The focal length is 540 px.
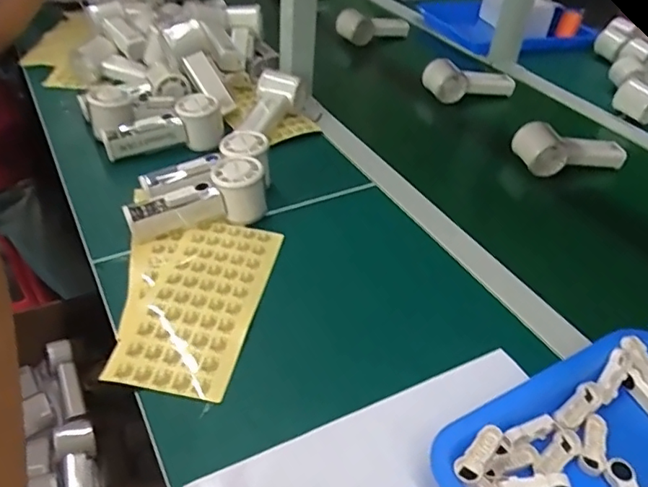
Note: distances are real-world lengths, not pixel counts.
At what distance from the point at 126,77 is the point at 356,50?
0.510 meters

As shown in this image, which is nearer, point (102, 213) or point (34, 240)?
point (102, 213)

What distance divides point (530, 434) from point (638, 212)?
595 mm

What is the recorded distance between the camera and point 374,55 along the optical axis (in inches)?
46.49

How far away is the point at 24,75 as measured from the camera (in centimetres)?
92.1

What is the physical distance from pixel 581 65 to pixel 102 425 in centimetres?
113.1

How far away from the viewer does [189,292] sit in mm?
527

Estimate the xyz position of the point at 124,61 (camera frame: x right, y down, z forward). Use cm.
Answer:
(-32.3, -29.4, 87.7)

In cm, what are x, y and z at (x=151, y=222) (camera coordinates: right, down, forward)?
(-18.3, -2.3, 57.6)

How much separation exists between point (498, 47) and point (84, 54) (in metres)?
0.765

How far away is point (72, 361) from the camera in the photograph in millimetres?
913

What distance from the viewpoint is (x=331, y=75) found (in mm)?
1166

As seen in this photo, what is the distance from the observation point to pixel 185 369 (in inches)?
18.13

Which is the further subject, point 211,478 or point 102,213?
point 102,213

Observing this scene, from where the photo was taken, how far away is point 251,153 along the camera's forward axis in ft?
2.071

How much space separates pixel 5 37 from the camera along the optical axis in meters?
1.069

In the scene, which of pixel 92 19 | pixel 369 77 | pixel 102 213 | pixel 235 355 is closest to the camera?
pixel 235 355

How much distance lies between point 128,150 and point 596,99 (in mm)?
853

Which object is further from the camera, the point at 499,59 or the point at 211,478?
the point at 499,59

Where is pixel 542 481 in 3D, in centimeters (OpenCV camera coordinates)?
(15.3, 16.7, 38.1)

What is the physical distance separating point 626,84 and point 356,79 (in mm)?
526

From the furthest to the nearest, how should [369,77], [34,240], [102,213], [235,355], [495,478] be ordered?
[369,77]
[34,240]
[102,213]
[235,355]
[495,478]

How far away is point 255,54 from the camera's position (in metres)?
0.910
